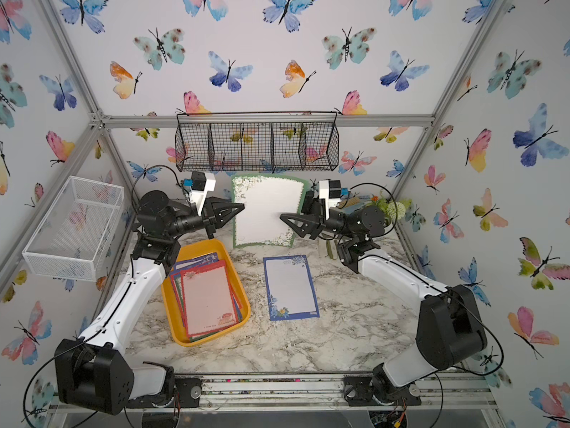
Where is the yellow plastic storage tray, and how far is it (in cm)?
(213, 246), 99.3 cm
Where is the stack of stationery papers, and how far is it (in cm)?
(203, 280), 97.3 cm
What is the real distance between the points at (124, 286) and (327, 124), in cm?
82.1
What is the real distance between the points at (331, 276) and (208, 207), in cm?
60.3
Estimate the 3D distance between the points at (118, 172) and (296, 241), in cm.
78.4
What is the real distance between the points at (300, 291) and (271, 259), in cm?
17.0
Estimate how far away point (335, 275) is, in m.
0.994
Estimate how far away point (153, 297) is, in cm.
93.9
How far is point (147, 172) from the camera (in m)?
1.151
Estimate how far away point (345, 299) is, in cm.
93.8
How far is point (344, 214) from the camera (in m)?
0.663
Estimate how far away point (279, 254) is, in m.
1.055
